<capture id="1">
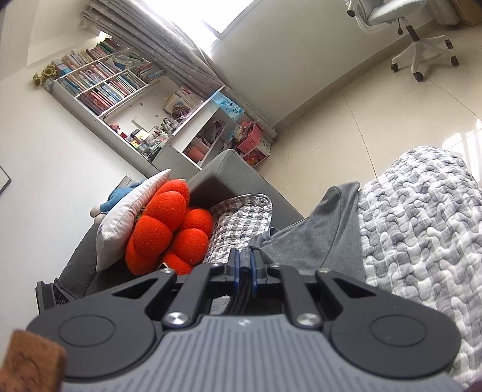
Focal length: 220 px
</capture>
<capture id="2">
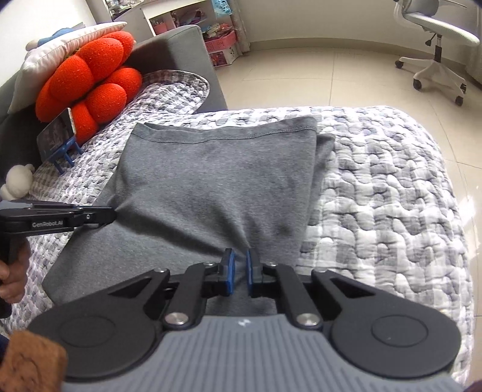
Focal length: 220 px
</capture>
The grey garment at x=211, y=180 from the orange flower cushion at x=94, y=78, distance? The grey garment at x=211, y=180 and the orange flower cushion at x=94, y=78 sit about 0.53 m from each other.
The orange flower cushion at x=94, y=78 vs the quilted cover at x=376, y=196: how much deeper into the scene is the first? The orange flower cushion at x=94, y=78 is farther from the camera than the quilted cover at x=376, y=196 by 0.26 m.
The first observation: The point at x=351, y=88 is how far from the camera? Looking through the camera, the point at x=351, y=88 is about 1.54 m away.
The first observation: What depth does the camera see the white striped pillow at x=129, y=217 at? From where the picture was taken, the white striped pillow at x=129, y=217 is about 0.67 m away.
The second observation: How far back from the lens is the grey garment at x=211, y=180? Relative to the camera, the grey garment at x=211, y=180 sits at a depth of 0.21 m.
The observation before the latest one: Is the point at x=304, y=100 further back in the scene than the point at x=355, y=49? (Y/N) Y
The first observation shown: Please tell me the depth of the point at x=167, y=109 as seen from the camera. The point at x=167, y=109 appears at a camera distance of 1.88 m.
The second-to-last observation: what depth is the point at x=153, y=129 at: The range from the camera to the point at x=153, y=129 is 1.73 m.
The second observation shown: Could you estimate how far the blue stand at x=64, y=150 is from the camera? In camera coordinates, the blue stand at x=64, y=150 has a depth of 0.39 m.
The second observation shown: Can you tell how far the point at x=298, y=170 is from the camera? The camera sees the point at x=298, y=170 at a depth of 0.19 m.
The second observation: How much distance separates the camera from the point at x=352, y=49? The image puts the point at x=352, y=49 at a depth of 1.38 m.
